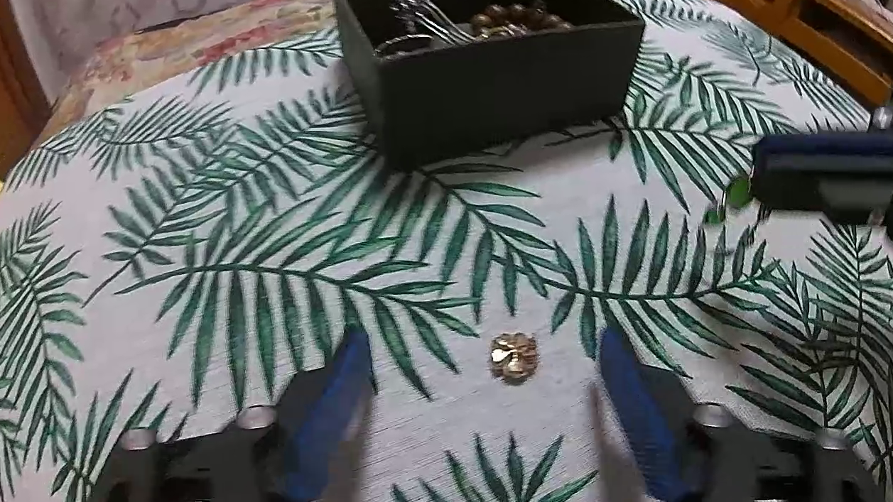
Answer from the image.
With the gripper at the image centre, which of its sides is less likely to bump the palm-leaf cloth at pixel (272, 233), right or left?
right
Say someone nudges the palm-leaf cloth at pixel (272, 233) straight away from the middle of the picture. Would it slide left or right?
left
